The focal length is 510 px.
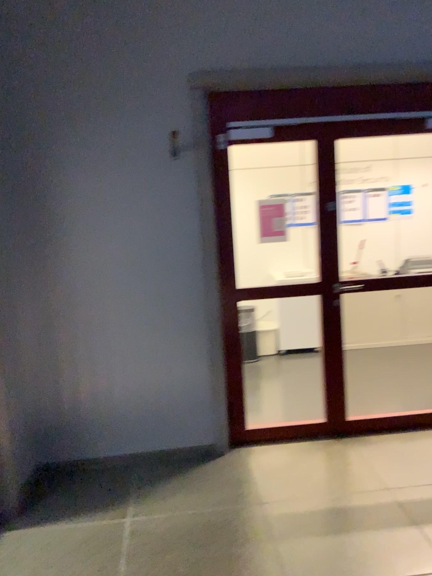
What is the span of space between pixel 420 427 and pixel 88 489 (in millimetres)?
2293

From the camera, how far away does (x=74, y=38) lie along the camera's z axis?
3042 millimetres

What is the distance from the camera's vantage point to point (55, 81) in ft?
10.1

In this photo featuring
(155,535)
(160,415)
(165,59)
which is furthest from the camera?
(160,415)

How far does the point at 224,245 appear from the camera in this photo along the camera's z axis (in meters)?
3.34

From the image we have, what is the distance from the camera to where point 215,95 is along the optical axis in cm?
325

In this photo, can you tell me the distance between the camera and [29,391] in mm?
3297

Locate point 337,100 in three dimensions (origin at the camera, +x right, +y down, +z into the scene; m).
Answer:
(0.80, -1.24, 3.31)

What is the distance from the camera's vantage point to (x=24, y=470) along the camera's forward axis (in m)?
3.15

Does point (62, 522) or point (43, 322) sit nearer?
point (62, 522)

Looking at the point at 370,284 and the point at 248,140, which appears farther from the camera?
the point at 370,284

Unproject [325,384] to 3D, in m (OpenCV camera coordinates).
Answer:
(0.78, 0.68, 3.61)

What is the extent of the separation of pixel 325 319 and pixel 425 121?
58.7 inches

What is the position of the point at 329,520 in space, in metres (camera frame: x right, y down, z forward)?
(0.58, 1.19, 2.62)

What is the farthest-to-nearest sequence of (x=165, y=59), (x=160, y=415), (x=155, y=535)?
1. (x=160, y=415)
2. (x=165, y=59)
3. (x=155, y=535)

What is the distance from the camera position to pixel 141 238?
324 cm

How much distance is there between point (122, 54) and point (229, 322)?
1818 mm

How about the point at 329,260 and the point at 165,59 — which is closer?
the point at 165,59

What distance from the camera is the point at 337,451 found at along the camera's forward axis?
11.1 ft

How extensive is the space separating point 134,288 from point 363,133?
1.82 metres

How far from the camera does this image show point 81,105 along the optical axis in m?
3.10

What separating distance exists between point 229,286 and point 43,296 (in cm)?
120

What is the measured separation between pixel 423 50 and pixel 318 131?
0.84 metres
